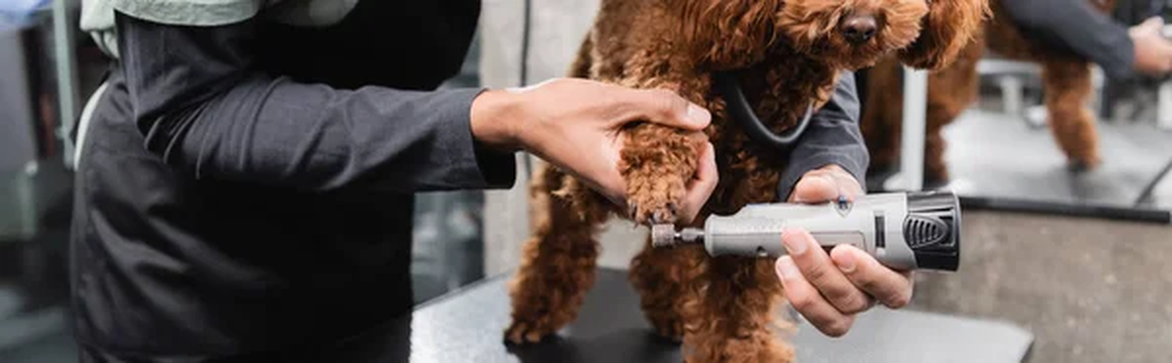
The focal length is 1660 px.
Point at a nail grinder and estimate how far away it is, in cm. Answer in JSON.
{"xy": [838, 223], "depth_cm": 110.4}
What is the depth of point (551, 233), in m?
1.564
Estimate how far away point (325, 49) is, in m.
1.346
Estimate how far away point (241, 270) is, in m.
1.400
